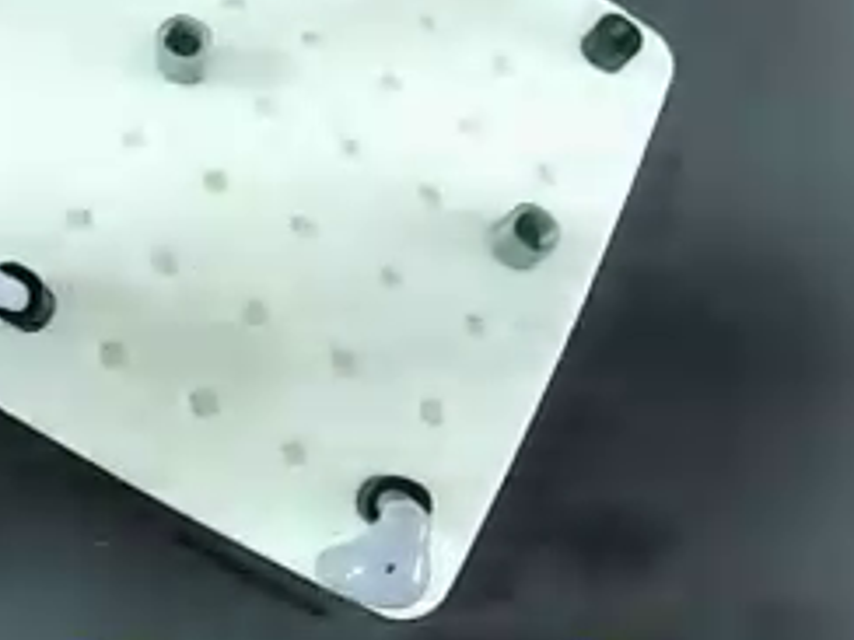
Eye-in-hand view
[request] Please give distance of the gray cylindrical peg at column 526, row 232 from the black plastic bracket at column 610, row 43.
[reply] Approx. 5.7 cm
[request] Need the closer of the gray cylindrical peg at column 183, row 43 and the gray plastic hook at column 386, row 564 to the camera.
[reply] The gray plastic hook
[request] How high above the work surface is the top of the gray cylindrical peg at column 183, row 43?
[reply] Approx. 1.7 cm
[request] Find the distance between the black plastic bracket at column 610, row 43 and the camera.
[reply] Approx. 15.4 cm
